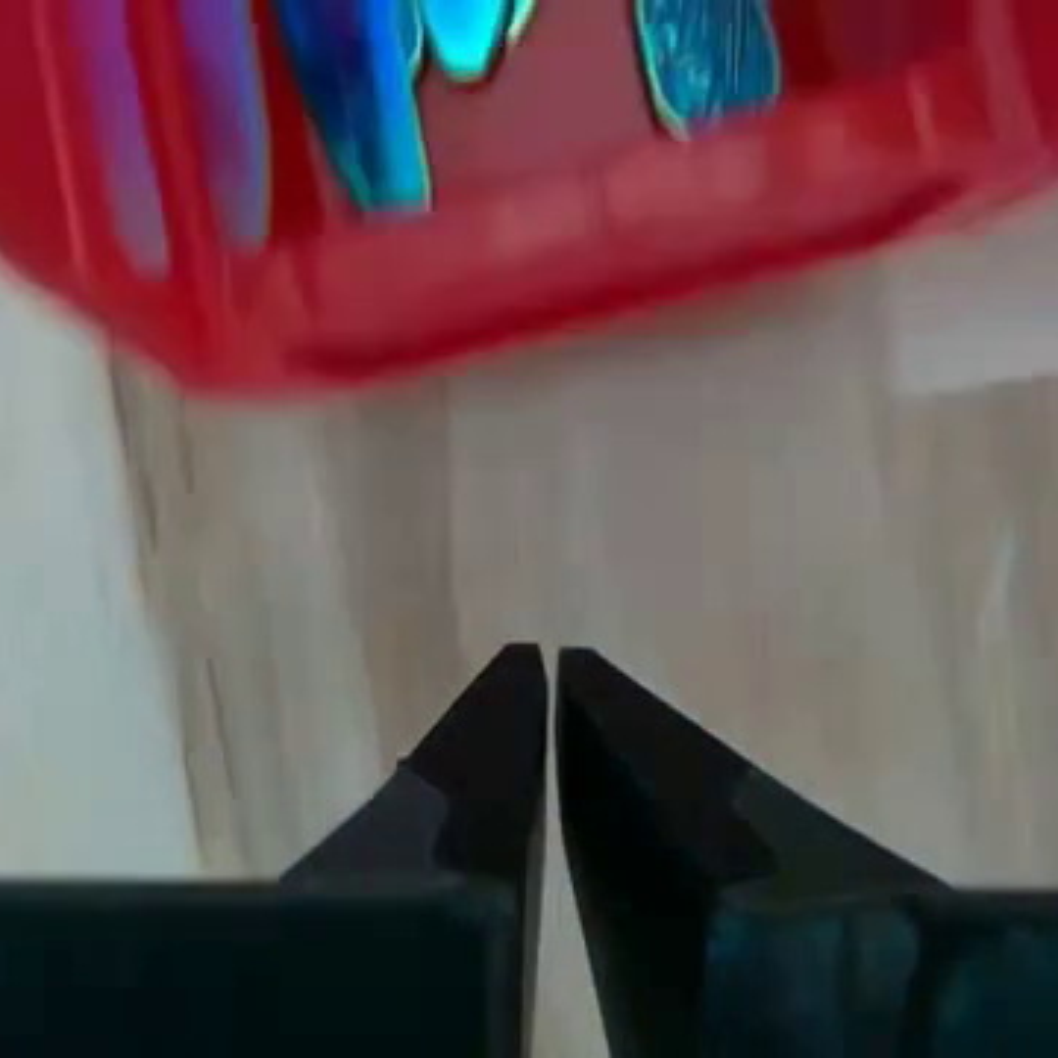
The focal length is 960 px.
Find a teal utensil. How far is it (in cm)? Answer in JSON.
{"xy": [733, 57], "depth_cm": 15.1}
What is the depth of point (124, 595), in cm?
16.7
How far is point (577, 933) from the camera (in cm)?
16.1
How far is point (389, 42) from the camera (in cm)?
15.4
